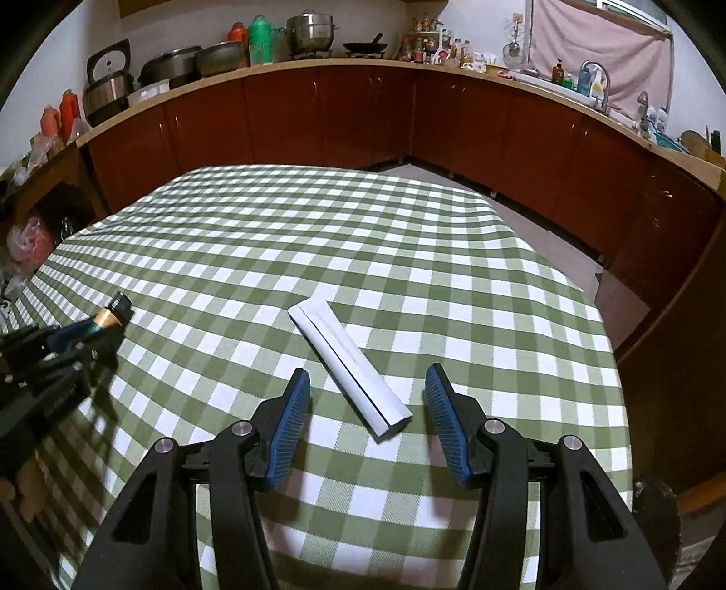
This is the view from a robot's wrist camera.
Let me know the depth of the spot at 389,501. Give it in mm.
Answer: 97 millimeters
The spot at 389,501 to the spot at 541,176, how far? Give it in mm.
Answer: 1600 millimeters
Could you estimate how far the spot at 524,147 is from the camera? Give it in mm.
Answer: 1127 millimeters
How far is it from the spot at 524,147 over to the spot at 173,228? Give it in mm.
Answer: 1561 millimeters
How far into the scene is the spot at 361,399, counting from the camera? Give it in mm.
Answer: 123 millimeters
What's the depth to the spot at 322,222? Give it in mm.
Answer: 257 millimeters
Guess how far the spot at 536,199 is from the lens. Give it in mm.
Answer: 1256 millimeters
